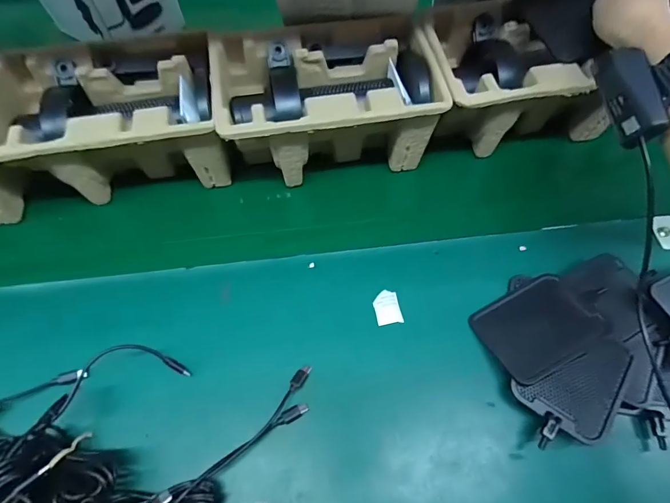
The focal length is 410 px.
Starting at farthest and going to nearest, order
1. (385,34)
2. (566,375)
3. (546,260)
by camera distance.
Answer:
(385,34) → (546,260) → (566,375)

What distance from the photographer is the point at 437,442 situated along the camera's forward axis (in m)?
0.348

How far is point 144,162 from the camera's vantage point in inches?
18.10

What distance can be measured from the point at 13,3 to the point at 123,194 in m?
0.523

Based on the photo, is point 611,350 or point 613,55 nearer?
point 613,55

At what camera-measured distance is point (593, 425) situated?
334 millimetres

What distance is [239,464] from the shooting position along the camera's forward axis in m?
0.344

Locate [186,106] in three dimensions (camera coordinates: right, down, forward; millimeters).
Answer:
(-149, -146, 410)

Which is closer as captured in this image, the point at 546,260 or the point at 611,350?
the point at 611,350

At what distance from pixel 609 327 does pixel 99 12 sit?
0.663 m

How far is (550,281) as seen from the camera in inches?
15.32

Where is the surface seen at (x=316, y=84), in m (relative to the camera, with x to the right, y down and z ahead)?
(-0.020, -0.181, 0.443)

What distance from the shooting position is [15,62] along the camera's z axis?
16.47 inches

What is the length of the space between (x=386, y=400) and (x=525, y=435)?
120mm

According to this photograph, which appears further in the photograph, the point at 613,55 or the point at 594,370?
the point at 594,370

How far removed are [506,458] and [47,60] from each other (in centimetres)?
58.1

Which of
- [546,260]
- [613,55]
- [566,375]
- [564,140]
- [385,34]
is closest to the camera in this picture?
[613,55]

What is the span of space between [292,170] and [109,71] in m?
0.212

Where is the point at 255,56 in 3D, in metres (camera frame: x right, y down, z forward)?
(-0.084, -0.207, 0.434)

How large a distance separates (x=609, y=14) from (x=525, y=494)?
413 millimetres

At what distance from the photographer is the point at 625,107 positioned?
0.991 feet

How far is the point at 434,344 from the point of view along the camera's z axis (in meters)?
0.384

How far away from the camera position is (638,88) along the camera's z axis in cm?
29.7
